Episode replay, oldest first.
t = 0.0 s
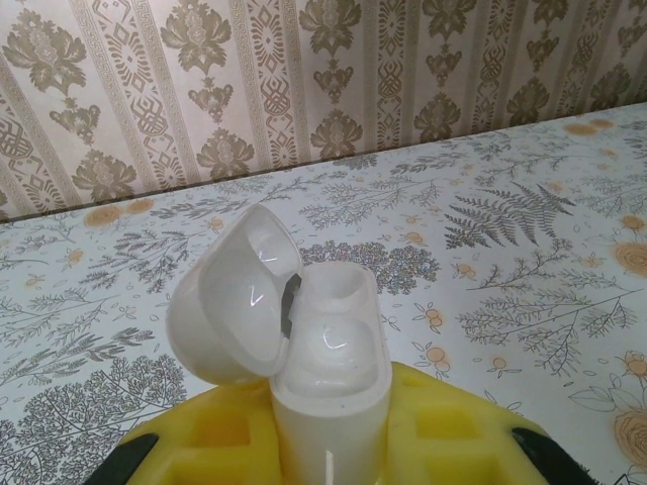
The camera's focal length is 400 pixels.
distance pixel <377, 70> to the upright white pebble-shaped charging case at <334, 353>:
18.3 inches.
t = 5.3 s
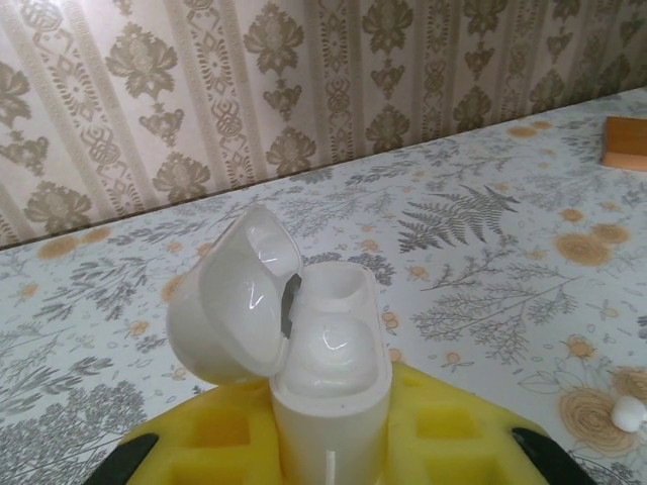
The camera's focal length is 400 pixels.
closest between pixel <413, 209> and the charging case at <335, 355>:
The charging case at <335, 355>.
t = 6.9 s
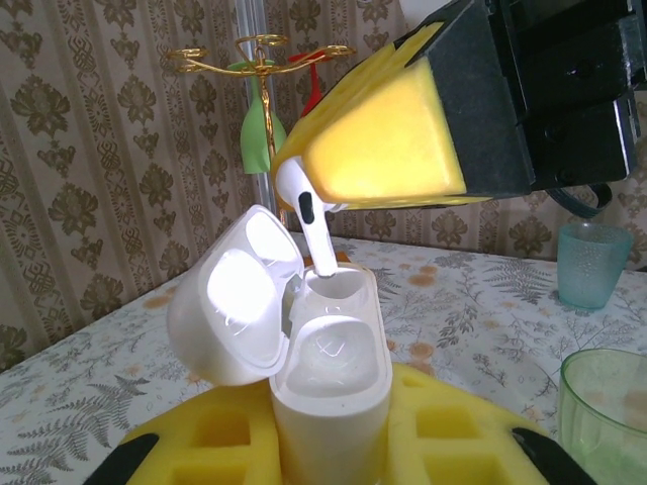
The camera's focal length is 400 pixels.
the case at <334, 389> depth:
2.5 inches.
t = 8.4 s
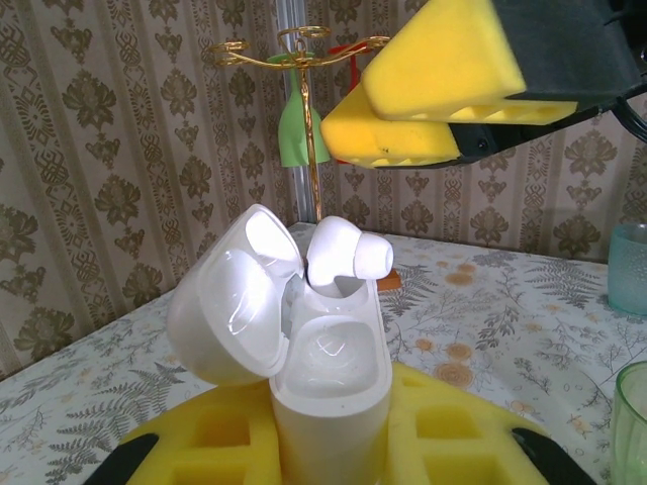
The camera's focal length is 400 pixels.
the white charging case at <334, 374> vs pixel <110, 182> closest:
The white charging case at <334, 374>.
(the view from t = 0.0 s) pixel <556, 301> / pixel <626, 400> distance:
3.3 inches.
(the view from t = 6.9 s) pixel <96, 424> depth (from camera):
14.9 inches.
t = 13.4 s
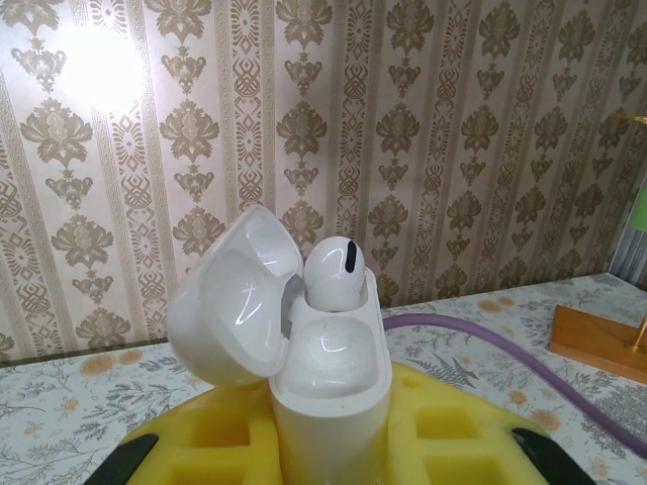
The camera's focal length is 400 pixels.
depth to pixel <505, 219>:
27.6 inches.
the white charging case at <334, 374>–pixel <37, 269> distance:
22.2 inches.
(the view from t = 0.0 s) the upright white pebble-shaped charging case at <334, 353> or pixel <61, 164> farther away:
Pixel <61, 164>.
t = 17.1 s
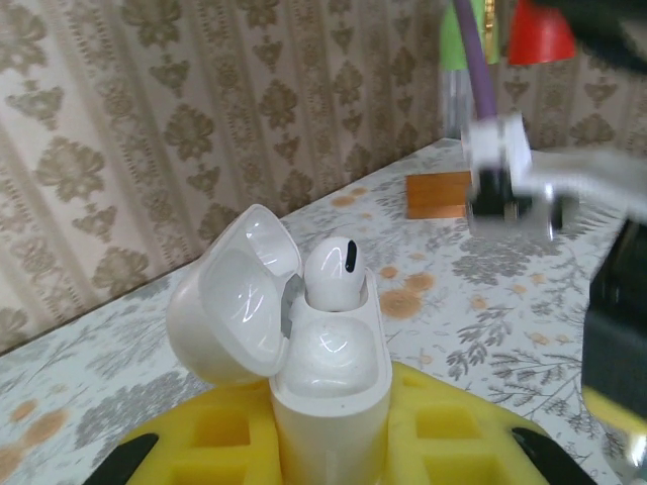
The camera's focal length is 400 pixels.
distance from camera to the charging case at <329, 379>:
2.5 inches.
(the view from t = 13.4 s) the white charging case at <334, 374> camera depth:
2.6 inches.
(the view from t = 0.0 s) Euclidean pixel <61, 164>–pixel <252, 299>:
18.8 inches.
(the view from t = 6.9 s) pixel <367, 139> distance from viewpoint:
3.7 inches.
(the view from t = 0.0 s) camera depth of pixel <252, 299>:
2.8 inches.
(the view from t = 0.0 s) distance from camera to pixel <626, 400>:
9.7 inches.
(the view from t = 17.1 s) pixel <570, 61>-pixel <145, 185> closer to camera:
Pixel <145, 185>.
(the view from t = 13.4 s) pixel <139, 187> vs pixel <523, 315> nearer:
Pixel <139, 187>.
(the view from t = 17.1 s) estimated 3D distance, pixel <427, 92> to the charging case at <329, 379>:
32.2 inches.
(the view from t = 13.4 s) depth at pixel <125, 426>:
17.1 inches.
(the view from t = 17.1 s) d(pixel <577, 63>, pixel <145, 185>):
27.6 inches.
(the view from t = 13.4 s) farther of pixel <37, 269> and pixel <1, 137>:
Pixel <37, 269>.
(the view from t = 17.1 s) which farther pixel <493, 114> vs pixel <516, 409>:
Pixel <516, 409>.
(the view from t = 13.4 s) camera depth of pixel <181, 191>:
20.0 inches.
